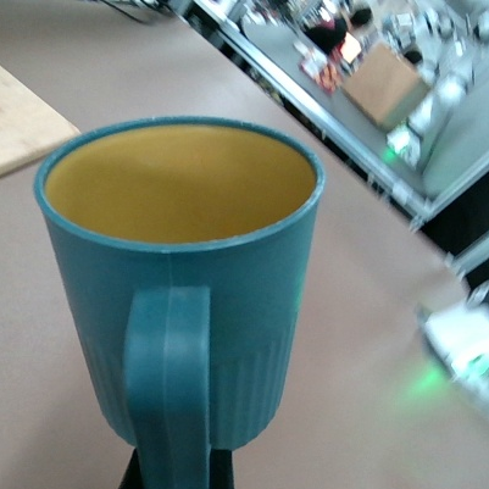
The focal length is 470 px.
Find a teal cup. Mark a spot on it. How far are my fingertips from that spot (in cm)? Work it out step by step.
Where the fingertips would meet: pixel (181, 476), depth: about 16.4 cm
Teal cup: pixel (178, 218), depth: about 17.4 cm
Forward = object depth - fingertip depth = 17.4 - 16.4 = 1.0 cm
Right of the fingertips: about -0.2 cm
Down from the fingertips: about -9.1 cm
Total distance = sqrt(forward^2 + right^2 + down^2) = sqrt(1.0^2 + (-0.2)^2 + (-9.1)^2) = 9.2 cm
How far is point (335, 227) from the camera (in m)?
0.985
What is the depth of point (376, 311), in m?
0.823
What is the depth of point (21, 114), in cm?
50.8
